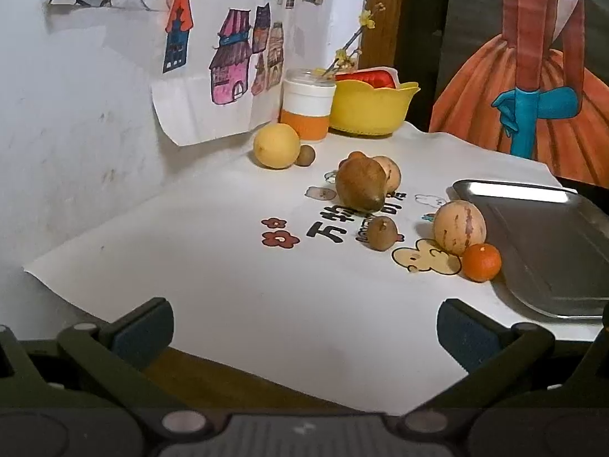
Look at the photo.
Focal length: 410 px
1. what's the real distance the small brown kiwi-like fruit located at column 383, row 236 to the yellow ball-shaped fruit located at column 278, row 145
I need it in centimetres. Round it. Number only.
21
2. How far should the jaws open to grab the yellow ball-shaped fruit located at column 278, row 145? I need it in centimetres. Round it. Number only.
6
3. Next: the yellow ball-shaped fruit located at column 278, row 145 or the bare steel tray located at column 569, row 258, which is closer to the camera?
bare steel tray
